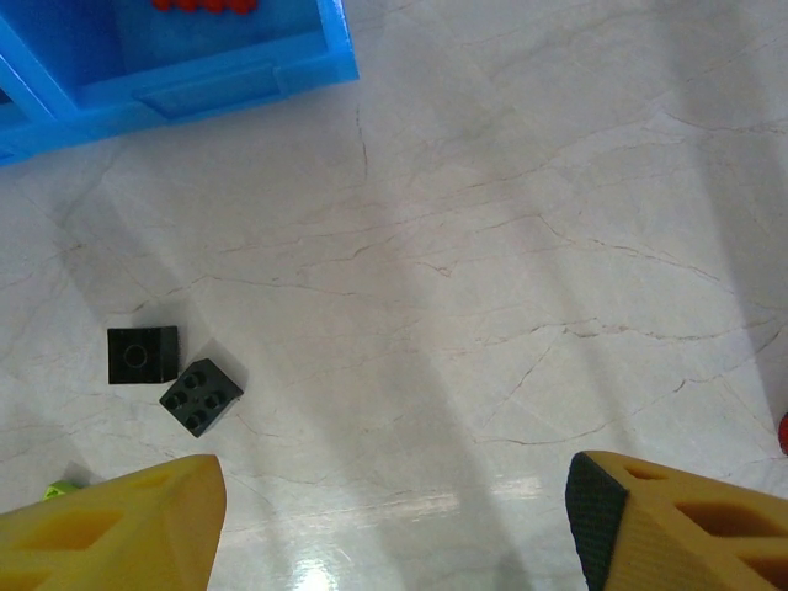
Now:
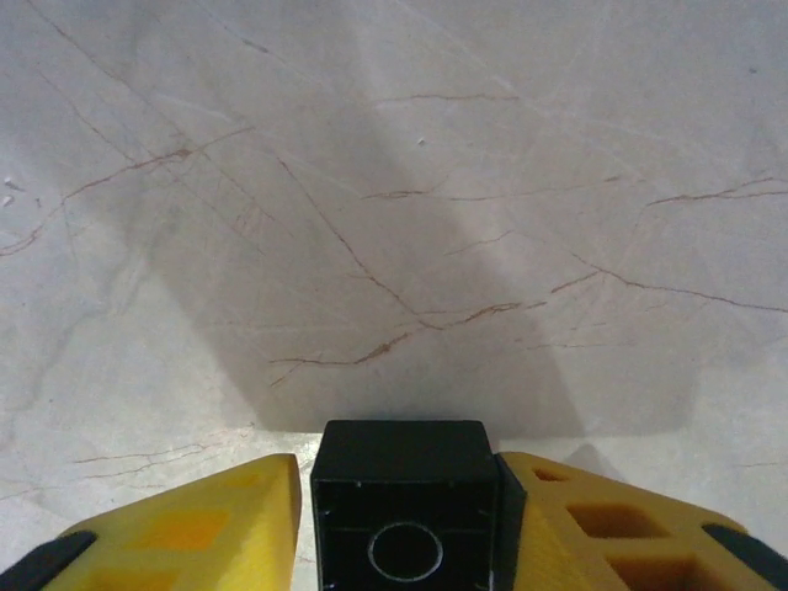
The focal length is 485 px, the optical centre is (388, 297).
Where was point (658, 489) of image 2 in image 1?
[240, 354]
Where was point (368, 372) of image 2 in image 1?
[136, 315]
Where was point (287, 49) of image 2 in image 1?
[110, 216]
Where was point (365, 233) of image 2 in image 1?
[133, 268]
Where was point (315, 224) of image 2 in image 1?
[118, 266]
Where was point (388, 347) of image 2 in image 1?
[142, 305]
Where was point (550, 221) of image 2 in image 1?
[189, 260]
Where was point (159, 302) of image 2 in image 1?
[68, 294]
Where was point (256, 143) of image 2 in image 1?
[101, 243]
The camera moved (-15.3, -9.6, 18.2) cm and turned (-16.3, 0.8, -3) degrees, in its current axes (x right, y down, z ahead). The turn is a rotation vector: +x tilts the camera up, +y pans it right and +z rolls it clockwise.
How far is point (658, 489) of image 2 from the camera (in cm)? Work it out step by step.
Same point in image 1: (240, 354)
Lens distortion: small
Without the rotation = (240, 354) rotated by (16.3, -0.8, 3) degrees = (232, 207)
Disparity in x = 232 − 658 = -426 px
Pixels from centre = 232 − 388 = -156 px
Depth = (focal length × move right − pixels from centre × move ahead) / disparity = (485 × (-15.3) − (-156) × 18.2) / (-426) = (-7420.5 − (-2839.2)) / (-426) = -4581.3 / (-426) = 10.8 cm
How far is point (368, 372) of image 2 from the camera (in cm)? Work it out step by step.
Same point in image 1: (136, 315)
Lens distortion: small
Without the rotation = (136, 315) rotated by (16.3, -0.8, 3) degrees = (121, 160)
Disparity in x = 121 − 368 = -247 px
Pixels from centre = 121 − 388 = -267 px
Depth = (focal length × move right − pixels from centre × move ahead) / disparity = (485 × (-15.3) − (-267) × 18.2) / (-247) = (-7420.5 − (-4859.4)) / (-247) = -2561.1 / (-247) = 10.4 cm
